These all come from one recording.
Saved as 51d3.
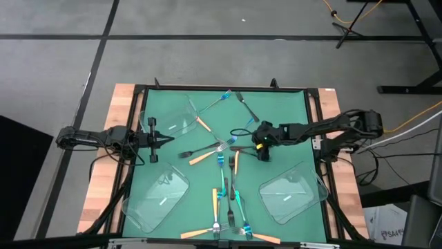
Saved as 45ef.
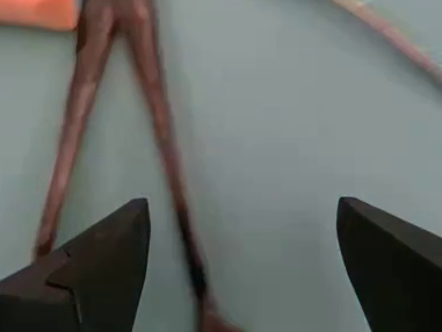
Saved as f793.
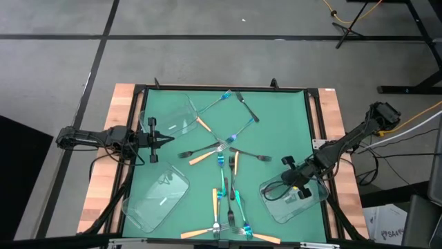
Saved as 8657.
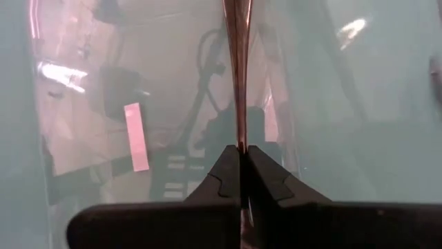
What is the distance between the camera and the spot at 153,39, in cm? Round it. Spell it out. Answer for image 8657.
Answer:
thirteen centimetres
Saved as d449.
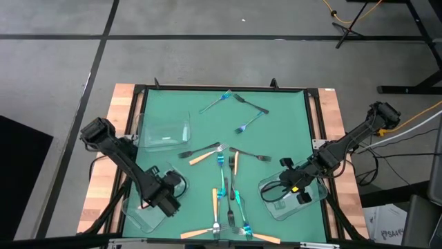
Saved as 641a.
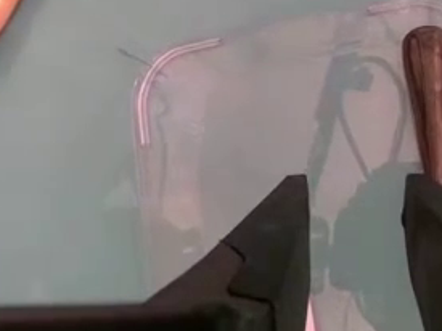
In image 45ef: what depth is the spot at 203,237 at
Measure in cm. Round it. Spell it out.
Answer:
twelve centimetres
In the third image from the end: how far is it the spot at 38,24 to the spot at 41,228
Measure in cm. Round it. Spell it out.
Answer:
thirteen centimetres
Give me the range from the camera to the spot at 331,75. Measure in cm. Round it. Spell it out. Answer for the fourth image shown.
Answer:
thirteen centimetres
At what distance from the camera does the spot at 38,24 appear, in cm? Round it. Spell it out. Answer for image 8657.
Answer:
fourteen centimetres
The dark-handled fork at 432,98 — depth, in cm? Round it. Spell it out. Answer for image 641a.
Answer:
nineteen centimetres
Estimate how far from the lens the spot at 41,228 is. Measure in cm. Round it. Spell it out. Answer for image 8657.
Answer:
thirteen centimetres
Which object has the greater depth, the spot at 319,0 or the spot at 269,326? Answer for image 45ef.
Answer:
the spot at 319,0
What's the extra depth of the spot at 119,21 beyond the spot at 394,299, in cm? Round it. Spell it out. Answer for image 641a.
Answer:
five centimetres
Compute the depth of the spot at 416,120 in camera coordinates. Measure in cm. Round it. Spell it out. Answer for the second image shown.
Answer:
fourteen centimetres
